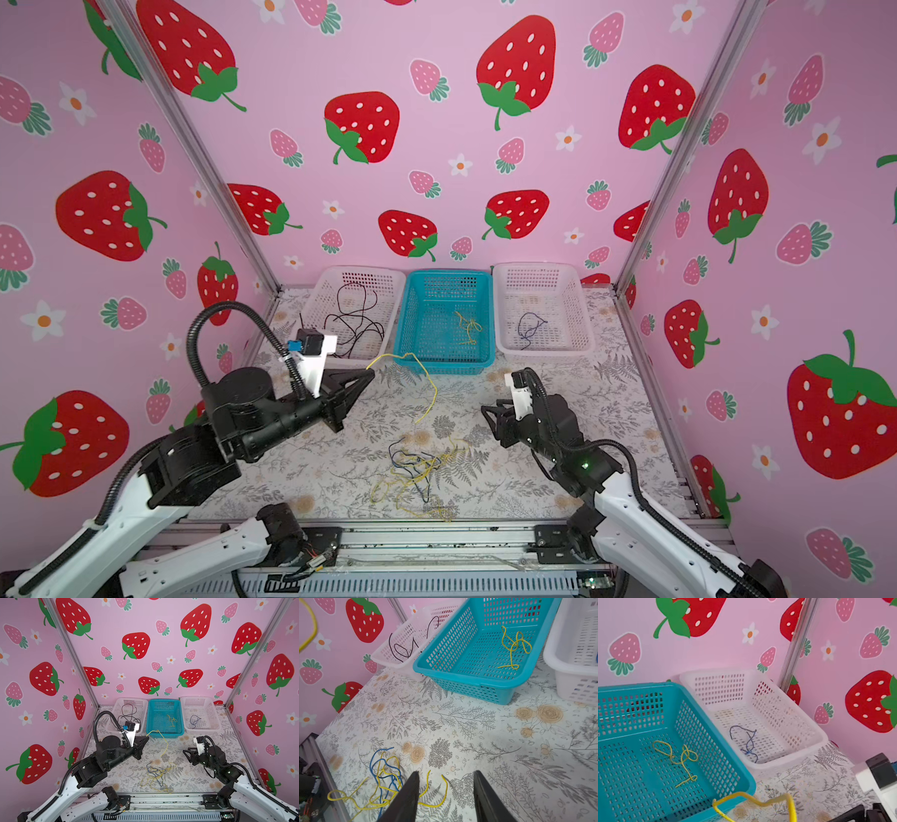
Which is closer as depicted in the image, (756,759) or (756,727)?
(756,759)

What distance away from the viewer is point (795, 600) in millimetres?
868

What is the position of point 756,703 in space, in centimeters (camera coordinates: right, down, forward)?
(3.2, -1.2, 83.6)

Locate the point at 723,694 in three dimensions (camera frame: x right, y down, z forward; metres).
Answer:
(-0.068, -0.037, 0.810)

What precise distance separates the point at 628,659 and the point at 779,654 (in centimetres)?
48.8

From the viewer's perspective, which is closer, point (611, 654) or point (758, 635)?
point (611, 654)

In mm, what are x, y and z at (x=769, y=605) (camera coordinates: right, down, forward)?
(68, -276, 818)

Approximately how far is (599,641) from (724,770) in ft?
1.193

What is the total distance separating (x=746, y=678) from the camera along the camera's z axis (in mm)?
837

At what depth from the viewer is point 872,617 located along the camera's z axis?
73.7 centimetres

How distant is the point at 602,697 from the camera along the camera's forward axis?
581mm

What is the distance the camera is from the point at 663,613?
658mm

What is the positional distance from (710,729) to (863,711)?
493 mm

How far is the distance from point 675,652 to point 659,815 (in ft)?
1.289

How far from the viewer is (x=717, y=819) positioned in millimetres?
510

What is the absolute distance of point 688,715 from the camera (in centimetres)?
63.0

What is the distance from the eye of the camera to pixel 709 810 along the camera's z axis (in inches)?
15.95

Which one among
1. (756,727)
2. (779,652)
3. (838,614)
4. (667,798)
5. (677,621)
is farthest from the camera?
(779,652)

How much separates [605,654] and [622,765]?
230mm

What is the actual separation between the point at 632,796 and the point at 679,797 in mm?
85

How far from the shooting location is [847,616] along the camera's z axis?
80.1cm

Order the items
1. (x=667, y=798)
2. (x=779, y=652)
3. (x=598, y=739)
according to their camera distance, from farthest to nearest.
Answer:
(x=779, y=652) → (x=598, y=739) → (x=667, y=798)

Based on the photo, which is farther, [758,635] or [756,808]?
[758,635]
